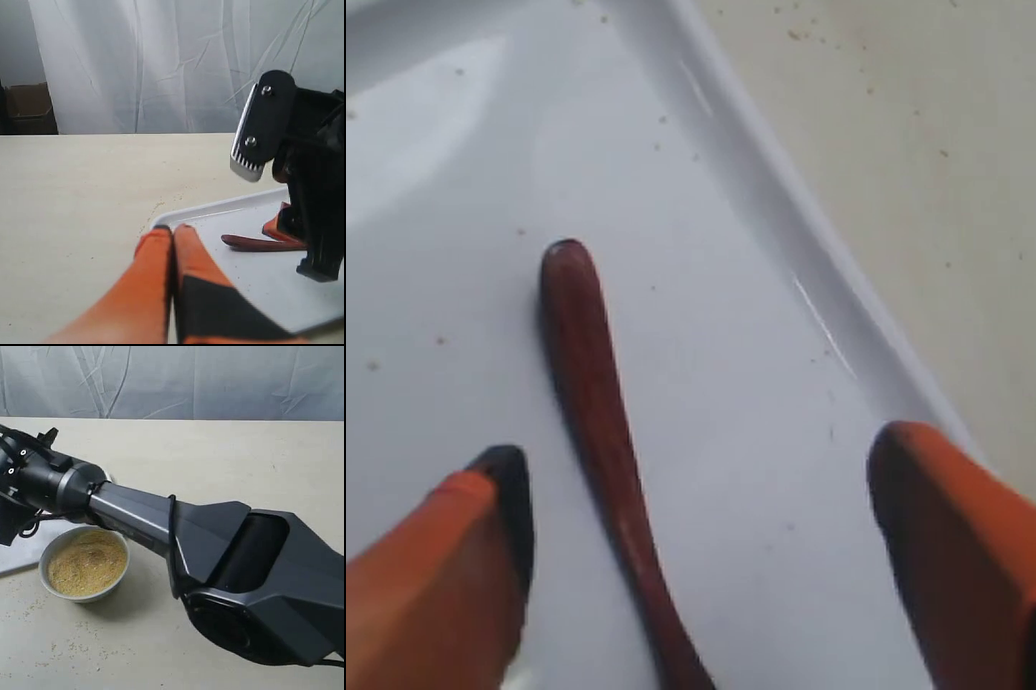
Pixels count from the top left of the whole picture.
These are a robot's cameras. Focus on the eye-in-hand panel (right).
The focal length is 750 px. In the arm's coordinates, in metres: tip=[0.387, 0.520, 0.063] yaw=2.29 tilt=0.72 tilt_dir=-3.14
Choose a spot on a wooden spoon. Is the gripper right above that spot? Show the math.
Wooden spoon: at (591, 369)
Spot straight below the gripper: (552, 472)
Gap right in the image: about 0.005 m
Gap up in the image: about 0.024 m
Image right, in the arm's axes = (cos(yaw), sin(yaw)) = (cos(2.29), sin(2.29)) = (-0.659, 0.752)
Image up, in the arm's axes = (-sin(yaw), cos(yaw)) = (-0.752, -0.659)
Move = gap right * image right + gap up * image up = 0.005 * (-0.659, 0.752) + 0.024 * (-0.752, -0.659) = (-0.021, -0.012) m
Target = tip + move = (0.387, 0.520) + (-0.021, -0.012) = (0.366, 0.508) m
Distance to move = sqrt((-0.021)^2 + (-0.012)^2) = 0.024 m
Lined up (within 0.02 m)? 0.024 >= 0.02, so no
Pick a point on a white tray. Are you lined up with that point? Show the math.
White tray: at (399, 186)
Spot straight below the gripper: (552, 472)
Gap right in the image: about -0.039 m
Gap up in the image: about 0.065 m
Image right, in the arm's axes = (cos(yaw), sin(yaw)) = (cos(2.29), sin(2.29)) = (-0.659, 0.752)
Image up, in the arm's axes = (-sin(yaw), cos(yaw)) = (-0.752, -0.659)
Move = gap right * image right + gap up * image up = -0.039 * (-0.659, 0.752) + 0.065 * (-0.752, -0.659) = (-0.023, -0.072) m
Target = tip + move = (0.387, 0.520) + (-0.023, -0.072) = (0.364, 0.448) m
Distance to move = sqrt((-0.023)^2 + (-0.072)^2) = 0.076 m
Lined up (within 0.02 m)? 0.076 >= 0.02, so no
